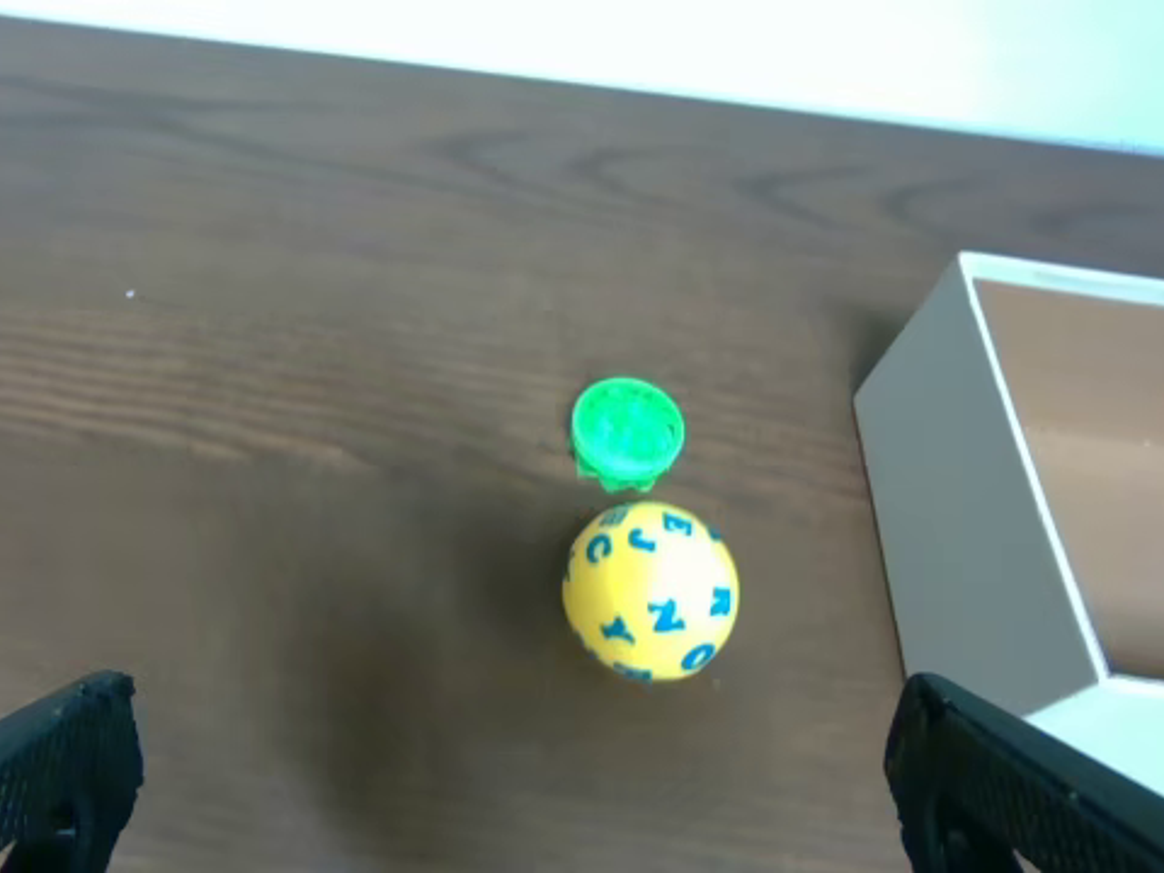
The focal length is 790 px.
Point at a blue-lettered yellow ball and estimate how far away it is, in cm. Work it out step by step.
Location: (651, 583)
Opposite edges: (651, 503), (651, 680)
Span in the image = 680 − 503 = 177 px
True span ≈ 6.3 cm
Distance from the camera = focal length × true span / span in the image = 790 × 6.3 / 177 = 28.1 cm
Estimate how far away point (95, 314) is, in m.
0.402
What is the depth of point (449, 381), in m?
0.396
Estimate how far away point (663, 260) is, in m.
0.462
